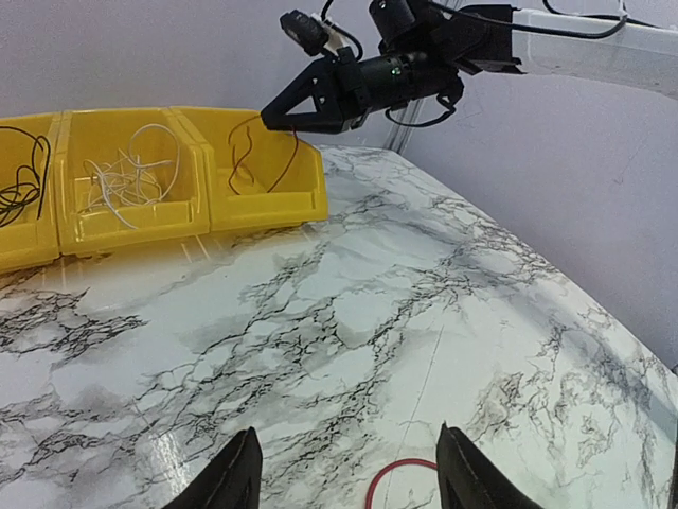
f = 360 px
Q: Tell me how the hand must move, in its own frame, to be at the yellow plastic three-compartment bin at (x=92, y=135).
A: 26.5 cm left, 8.5 cm up, 25.7 cm forward.
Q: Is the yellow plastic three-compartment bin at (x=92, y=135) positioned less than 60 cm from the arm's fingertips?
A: Yes.
